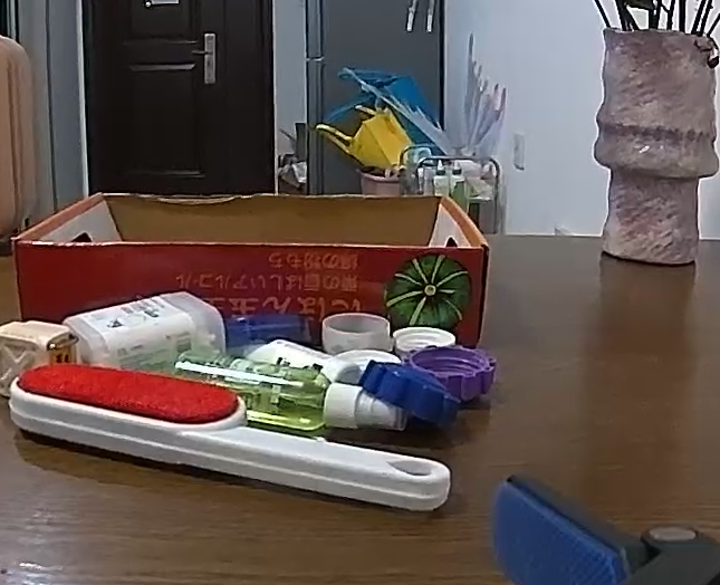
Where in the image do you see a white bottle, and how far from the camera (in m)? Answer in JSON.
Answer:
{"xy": [146, 328], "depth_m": 0.471}

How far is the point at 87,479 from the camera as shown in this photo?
14.74 inches

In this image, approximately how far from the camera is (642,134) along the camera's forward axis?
0.81 m

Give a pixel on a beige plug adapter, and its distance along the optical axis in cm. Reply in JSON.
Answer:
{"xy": [29, 353], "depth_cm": 44.7}

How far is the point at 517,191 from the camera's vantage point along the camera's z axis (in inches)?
87.75

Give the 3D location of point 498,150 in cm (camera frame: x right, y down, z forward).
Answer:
(41.3, -41.3, 240.7)

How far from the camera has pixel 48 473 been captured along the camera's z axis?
379 millimetres

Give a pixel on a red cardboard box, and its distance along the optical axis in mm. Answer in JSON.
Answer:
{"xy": [224, 267], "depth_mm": 552}

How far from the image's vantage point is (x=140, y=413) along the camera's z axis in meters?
0.39

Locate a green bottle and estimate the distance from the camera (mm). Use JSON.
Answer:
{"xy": [280, 390], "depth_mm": 431}

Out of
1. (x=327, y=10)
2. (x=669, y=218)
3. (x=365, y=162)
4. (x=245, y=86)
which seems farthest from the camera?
(x=245, y=86)

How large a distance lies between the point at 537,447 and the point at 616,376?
0.12 metres

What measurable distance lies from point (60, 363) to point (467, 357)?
0.24m

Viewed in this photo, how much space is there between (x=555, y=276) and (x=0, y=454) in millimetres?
543

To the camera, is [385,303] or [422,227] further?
[422,227]

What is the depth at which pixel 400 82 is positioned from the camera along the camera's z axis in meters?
2.97

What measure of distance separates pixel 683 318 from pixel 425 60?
281.5 centimetres

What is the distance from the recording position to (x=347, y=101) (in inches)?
128.77

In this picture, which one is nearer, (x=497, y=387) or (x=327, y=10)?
(x=497, y=387)

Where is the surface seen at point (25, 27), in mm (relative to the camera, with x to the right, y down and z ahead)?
(-1750, -1424, 4018)

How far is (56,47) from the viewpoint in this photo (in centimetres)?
437.6
